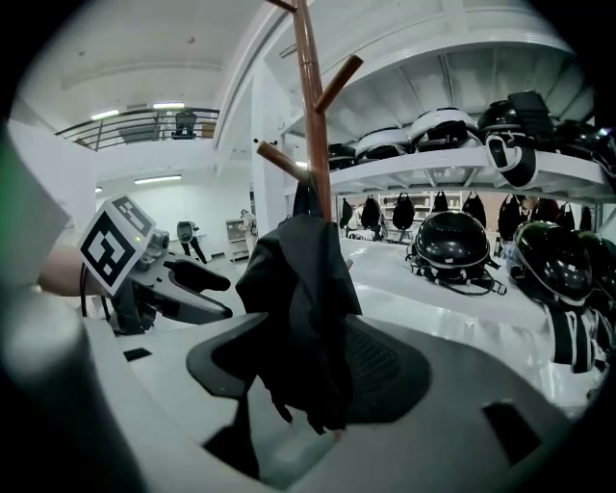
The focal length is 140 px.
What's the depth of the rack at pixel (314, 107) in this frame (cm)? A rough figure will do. 17 cm
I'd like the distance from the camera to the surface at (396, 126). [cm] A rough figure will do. 77 cm
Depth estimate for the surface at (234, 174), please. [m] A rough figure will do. 3.88 m
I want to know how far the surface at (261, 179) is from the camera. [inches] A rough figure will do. 37 in
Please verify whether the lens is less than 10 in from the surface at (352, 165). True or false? False
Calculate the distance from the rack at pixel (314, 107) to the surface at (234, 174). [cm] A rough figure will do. 471 cm
